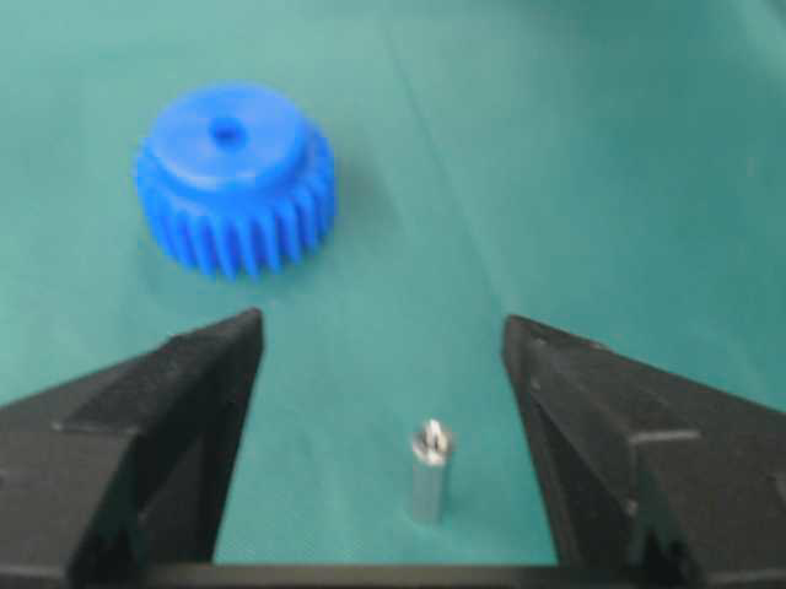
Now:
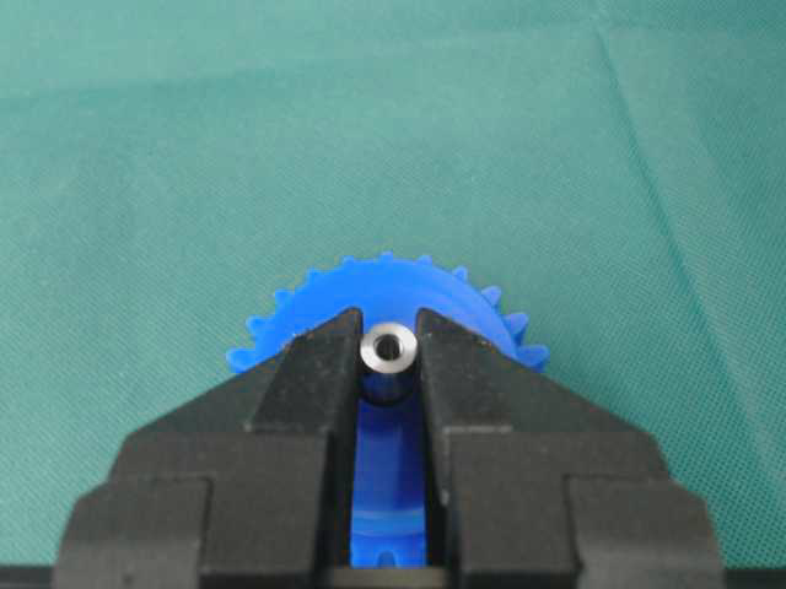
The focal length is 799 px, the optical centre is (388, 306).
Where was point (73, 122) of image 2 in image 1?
[44, 64]
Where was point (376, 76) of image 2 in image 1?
[241, 35]
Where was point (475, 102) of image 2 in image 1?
[303, 46]
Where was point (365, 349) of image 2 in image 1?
moved
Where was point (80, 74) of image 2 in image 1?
[49, 40]
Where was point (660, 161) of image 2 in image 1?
[414, 70]
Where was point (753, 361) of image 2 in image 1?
[460, 160]
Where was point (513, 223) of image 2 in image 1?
[323, 103]
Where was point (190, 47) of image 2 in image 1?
[122, 24]
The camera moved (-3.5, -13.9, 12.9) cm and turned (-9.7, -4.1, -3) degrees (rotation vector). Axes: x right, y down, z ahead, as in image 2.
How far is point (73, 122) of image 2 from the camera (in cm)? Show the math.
Same point in image 1: (44, 64)
Lens distortion: small
Corrected for the turn = (44, 64) rotated by (9.7, 4.1, 3) degrees = (106, -101)
Shift in y = -101 − 122 = -223 px
Pixels from centre = -101 − 306 = -407 px
Depth = (focal length × move down − pixels from centre × move ahead) / shift = (799 × (-13.9) − (-407) × 12.9) / (-223) = (-11106.1 − (-5250.3)) / (-223) = -5855.8 / (-223) = 26.3 cm
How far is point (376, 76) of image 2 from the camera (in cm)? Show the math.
Same point in image 1: (241, 35)
Lens distortion: small
Corrected for the turn = (241, 35) rotated by (9.7, 4.1, 3) degrees = (310, -129)
Shift in y = -129 − 76 = -205 px
Pixels from centre = -129 − 306 = -435 px
Depth = (focal length × move down − pixels from centre × move ahead) / shift = (799 × (-13.9) − (-435) × 12.9) / (-205) = (-11106.1 − (-5611.5)) / (-205) = -5494.6 / (-205) = 26.8 cm
